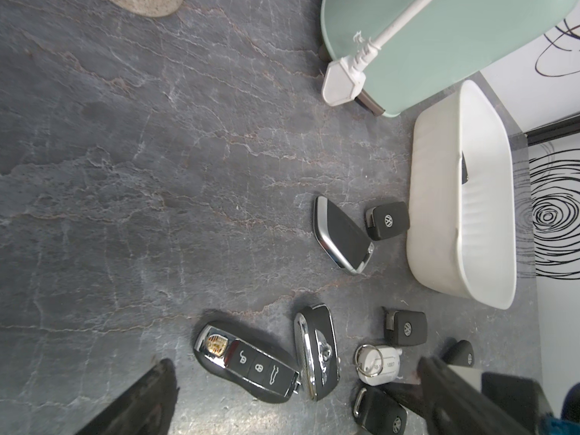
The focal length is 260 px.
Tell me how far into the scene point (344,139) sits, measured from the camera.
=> about 264 mm
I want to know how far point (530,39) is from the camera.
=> about 189 mm
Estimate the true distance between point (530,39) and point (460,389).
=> about 244 mm
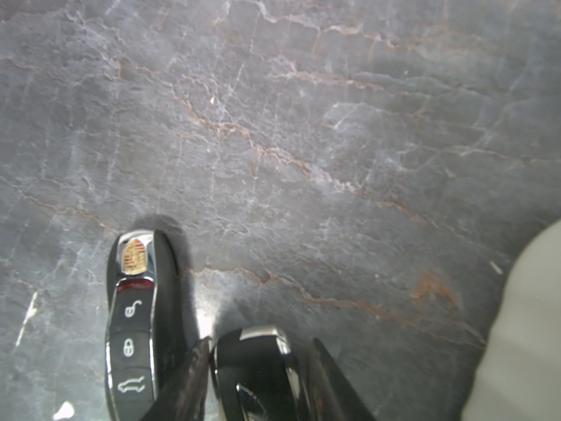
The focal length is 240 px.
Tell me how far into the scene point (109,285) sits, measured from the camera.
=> about 89 mm
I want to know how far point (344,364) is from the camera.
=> about 102 mm
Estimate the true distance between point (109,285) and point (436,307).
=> about 133 mm
